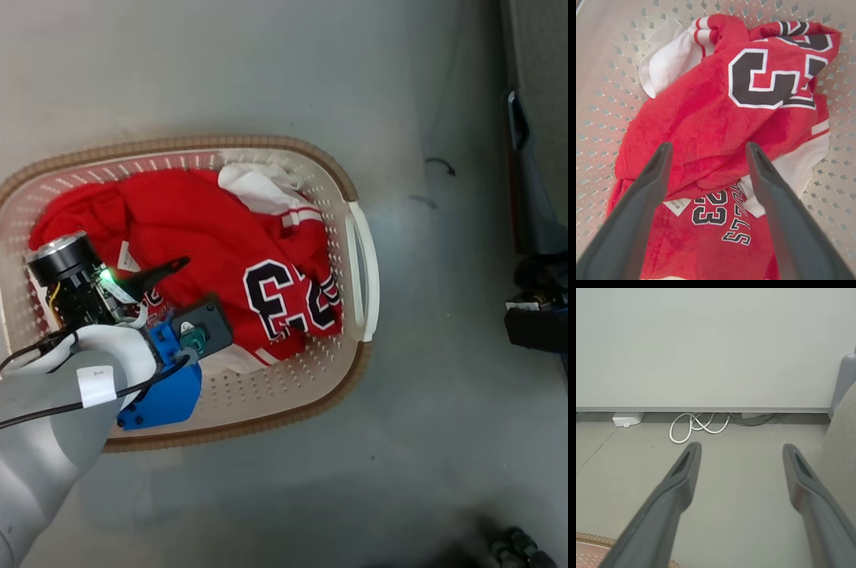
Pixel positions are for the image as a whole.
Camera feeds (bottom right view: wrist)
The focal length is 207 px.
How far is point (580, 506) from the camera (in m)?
0.507
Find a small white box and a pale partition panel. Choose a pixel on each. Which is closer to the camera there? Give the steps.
Small white box: at (627, 420), depth ≈ 73.9 cm
Pale partition panel: at (694, 347), depth ≈ 54.2 cm
Comparison: 54.2 < 73.9
Answer: pale partition panel
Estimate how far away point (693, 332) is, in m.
0.519
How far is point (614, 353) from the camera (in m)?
0.573
